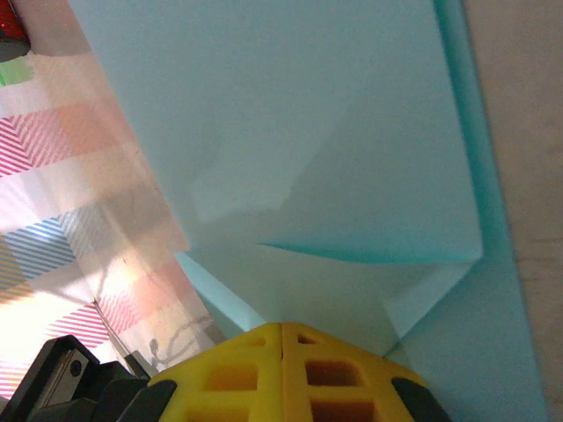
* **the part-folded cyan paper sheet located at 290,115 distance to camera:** 0.06 m
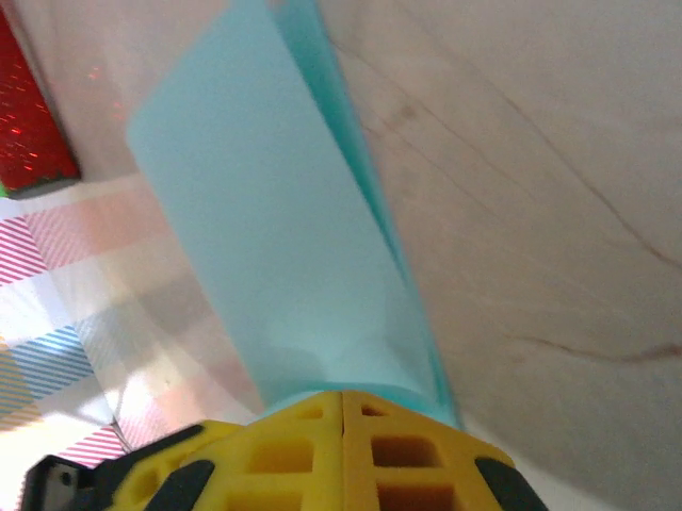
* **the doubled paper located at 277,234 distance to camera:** 0.12 m
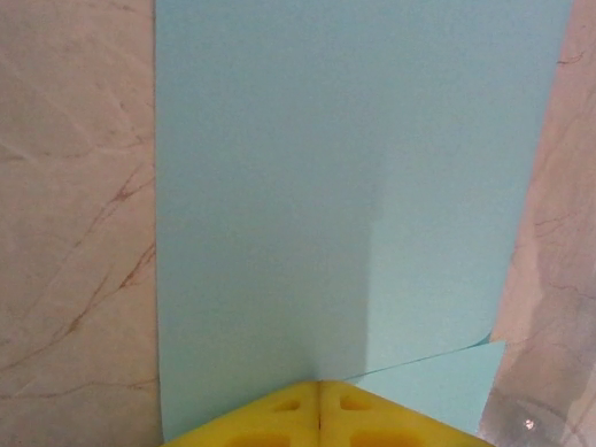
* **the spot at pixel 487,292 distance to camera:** 0.13 m
